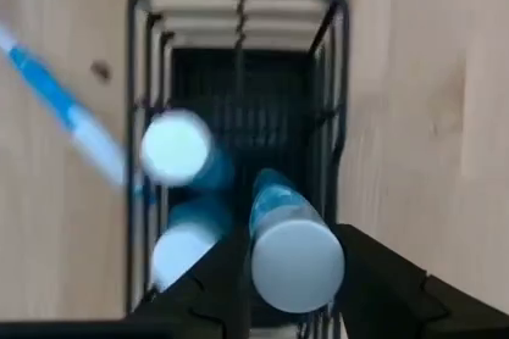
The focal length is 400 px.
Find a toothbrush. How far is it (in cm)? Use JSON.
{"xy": [95, 144], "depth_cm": 22.2}
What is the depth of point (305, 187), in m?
0.23
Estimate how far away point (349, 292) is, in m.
0.09
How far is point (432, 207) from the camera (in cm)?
23.5
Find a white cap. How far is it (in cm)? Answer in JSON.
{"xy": [298, 251], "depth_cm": 8.9}
